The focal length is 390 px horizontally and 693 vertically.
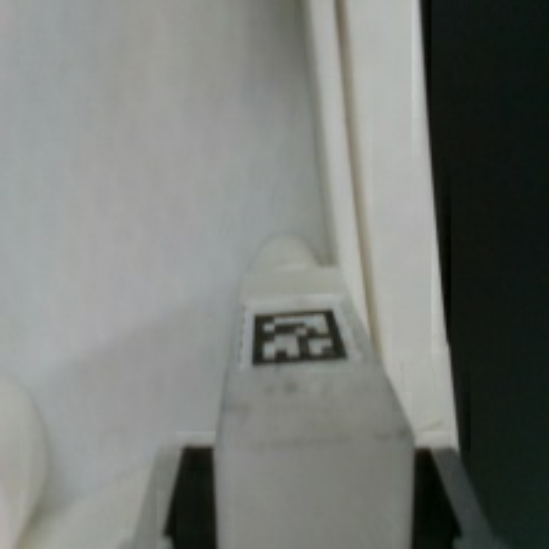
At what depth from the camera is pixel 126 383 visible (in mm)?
149

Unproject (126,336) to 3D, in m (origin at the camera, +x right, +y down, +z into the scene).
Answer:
(-0.058, 0.014, 0.147)

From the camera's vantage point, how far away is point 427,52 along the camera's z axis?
13.8 cm

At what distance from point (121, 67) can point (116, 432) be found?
0.08m

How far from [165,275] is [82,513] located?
6.3 cm

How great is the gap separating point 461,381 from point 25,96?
6.78 inches

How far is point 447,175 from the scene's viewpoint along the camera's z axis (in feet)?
0.47

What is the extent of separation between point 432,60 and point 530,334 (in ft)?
0.24

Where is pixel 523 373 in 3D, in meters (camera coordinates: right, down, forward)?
(0.099, 0.023, 0.157)

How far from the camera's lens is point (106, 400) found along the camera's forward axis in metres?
0.15

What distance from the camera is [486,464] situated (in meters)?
0.16

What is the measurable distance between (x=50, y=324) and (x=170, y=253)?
48mm

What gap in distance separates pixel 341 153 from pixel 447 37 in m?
0.06

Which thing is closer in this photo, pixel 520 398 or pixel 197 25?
pixel 197 25

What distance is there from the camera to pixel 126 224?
141 mm

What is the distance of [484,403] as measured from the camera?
0.516 ft

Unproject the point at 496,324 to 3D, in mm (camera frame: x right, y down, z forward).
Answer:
(86, 12, 153)

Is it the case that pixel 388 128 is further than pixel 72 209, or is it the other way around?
pixel 72 209

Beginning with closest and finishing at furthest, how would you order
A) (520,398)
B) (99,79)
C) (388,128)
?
(388,128) < (99,79) < (520,398)

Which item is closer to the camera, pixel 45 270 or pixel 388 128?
pixel 388 128

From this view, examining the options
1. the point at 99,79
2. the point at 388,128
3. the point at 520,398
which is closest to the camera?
the point at 388,128

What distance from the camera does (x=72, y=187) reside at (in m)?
0.14

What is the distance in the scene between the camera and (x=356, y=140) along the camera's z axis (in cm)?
11.4
